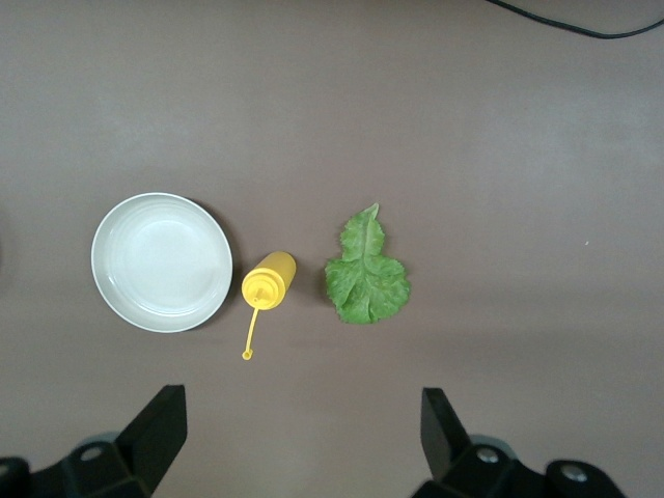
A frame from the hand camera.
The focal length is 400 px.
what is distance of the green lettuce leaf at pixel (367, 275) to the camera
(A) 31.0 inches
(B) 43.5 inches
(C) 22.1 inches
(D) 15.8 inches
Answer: C
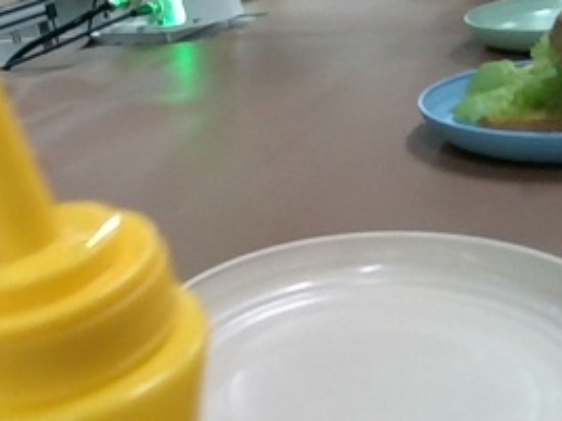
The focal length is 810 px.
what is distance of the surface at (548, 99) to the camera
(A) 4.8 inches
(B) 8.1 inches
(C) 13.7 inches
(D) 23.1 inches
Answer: D
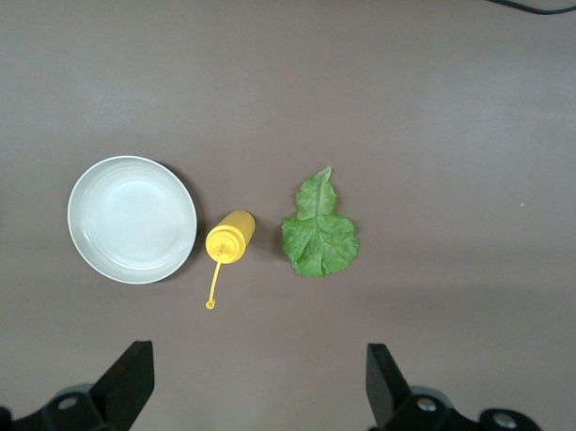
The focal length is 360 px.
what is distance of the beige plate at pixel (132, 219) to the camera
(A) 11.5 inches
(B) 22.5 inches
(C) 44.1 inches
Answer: B
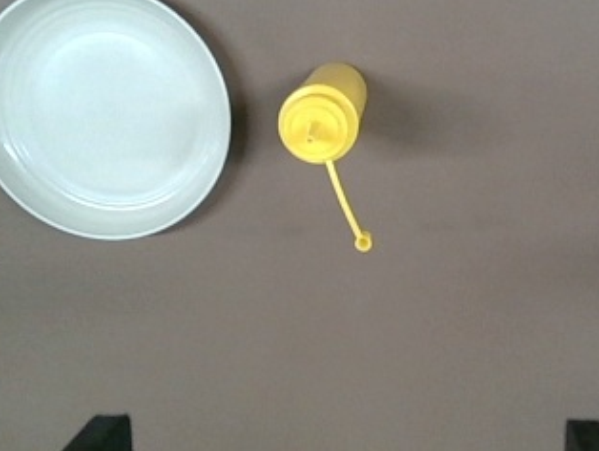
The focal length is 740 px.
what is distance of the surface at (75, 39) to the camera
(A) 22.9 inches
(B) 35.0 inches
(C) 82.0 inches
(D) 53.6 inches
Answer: A
